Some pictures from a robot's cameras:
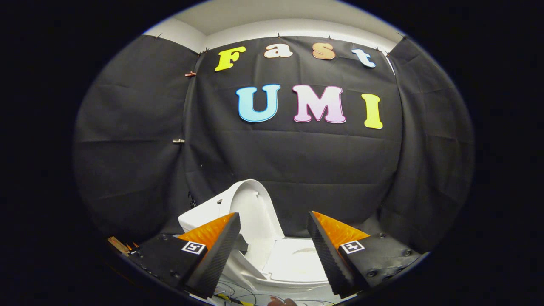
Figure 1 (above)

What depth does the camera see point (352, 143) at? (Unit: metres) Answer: 0.807
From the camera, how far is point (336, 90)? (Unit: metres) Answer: 0.812
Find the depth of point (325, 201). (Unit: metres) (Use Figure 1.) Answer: 0.860
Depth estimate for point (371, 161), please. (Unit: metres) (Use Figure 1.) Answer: 0.790
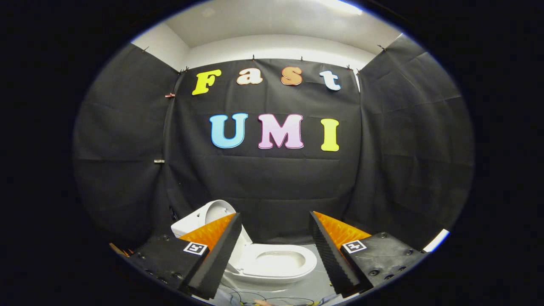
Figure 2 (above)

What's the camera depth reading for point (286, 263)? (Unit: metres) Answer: 0.514
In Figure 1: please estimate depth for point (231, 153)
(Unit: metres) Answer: 0.908
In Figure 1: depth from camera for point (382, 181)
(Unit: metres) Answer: 0.791
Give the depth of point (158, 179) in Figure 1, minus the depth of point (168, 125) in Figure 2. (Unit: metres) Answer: -0.238
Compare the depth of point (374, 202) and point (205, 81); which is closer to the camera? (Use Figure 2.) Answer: point (374, 202)
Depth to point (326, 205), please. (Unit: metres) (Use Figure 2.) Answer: 1.038
